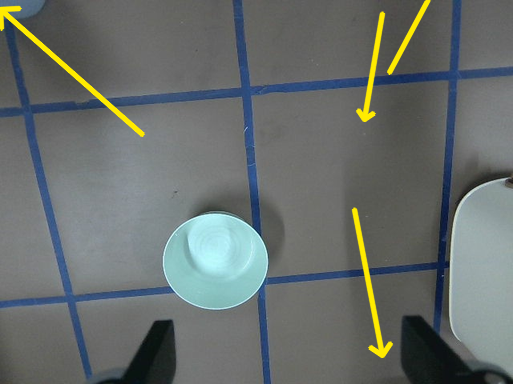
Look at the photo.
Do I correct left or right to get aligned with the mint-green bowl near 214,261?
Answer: left
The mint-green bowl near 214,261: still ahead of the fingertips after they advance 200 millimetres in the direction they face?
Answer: Yes.
